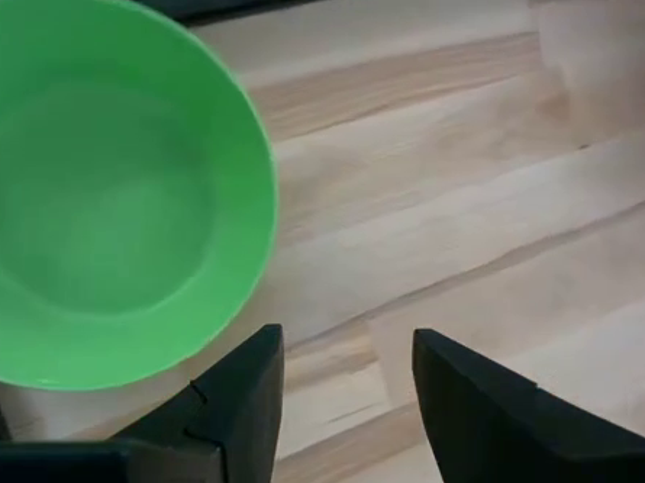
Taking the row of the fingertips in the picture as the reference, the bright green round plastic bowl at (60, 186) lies above it.
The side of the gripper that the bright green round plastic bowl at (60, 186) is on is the left.
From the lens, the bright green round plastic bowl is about 18.3 cm away.
